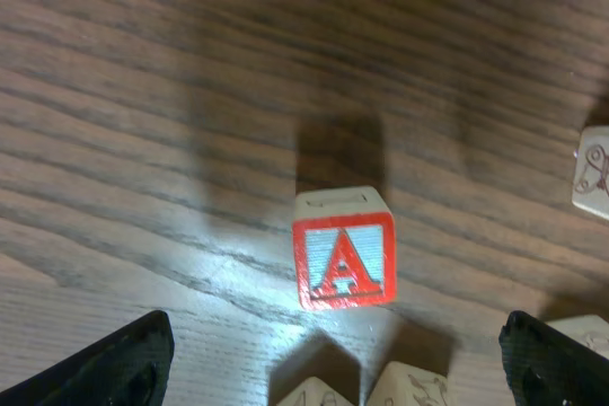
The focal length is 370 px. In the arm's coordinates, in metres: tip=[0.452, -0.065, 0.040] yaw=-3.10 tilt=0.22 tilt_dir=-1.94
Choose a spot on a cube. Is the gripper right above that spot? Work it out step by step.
Cube: pixel (343, 229)
Going straight down, the gripper lands at: (326, 300)
Error right in the image ≈ 0.004 m
Error up in the image ≈ 0.024 m
Image right, in the arm's axes = (cos(yaw), sin(yaw)) = (cos(-3.10), sin(-3.10)) = (-0.999, -0.042)
Image up, in the arm's axes = (-sin(yaw), cos(yaw)) = (0.042, -0.999)
Move = error right × image right + error up × image up = 0.004 × (-0.999, -0.042) + 0.024 × (0.042, -0.999) = (-0.003, -0.024) m
New position = tip + move = (0.452, -0.065) + (-0.003, -0.024) = (0.449, -0.089) m
Distance to move = √((-0.003)² + (-0.024)²) = 0.024 m
Lined up (within 0.02 m)? 0.024 ≥ 0.02, so no
